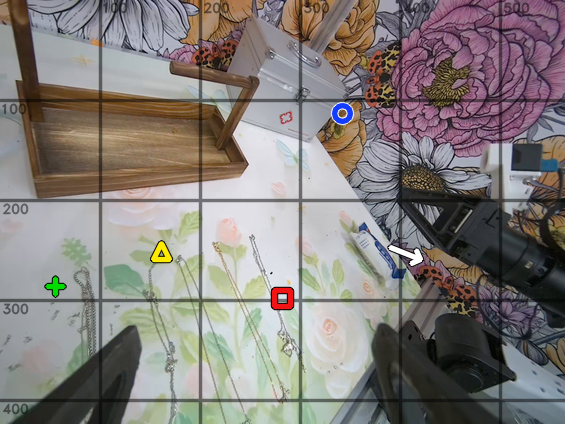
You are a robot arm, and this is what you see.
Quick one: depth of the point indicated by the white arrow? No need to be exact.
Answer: 71 cm.
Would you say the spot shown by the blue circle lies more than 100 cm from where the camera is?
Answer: No.
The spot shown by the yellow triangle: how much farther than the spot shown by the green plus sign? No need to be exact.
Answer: 8 cm.
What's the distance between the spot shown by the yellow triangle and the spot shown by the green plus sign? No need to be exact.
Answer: 11 cm.
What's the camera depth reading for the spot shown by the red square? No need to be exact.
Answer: 38 cm.
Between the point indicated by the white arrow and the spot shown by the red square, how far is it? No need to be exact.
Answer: 51 cm.
